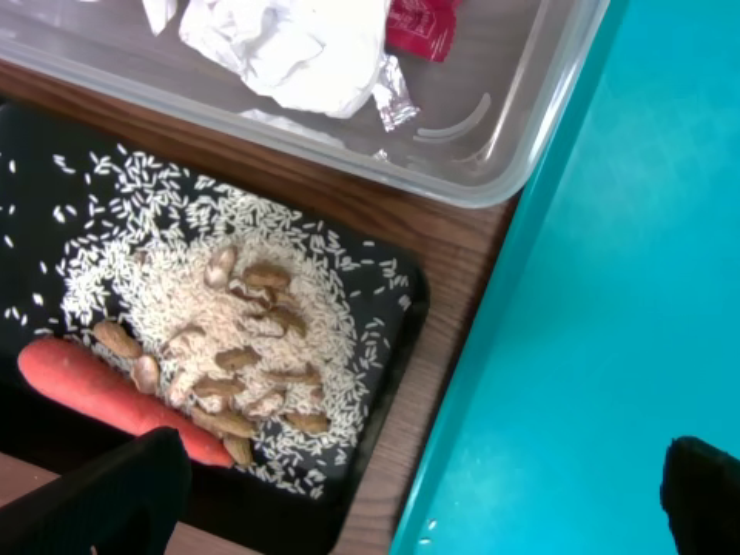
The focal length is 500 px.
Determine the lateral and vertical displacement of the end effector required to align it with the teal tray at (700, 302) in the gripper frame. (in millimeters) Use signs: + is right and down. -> (143, 53)
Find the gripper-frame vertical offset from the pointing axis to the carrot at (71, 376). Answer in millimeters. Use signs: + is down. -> 100
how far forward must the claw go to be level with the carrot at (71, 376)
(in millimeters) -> 155
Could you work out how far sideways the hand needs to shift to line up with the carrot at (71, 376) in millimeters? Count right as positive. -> -200
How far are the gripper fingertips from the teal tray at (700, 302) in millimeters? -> 219
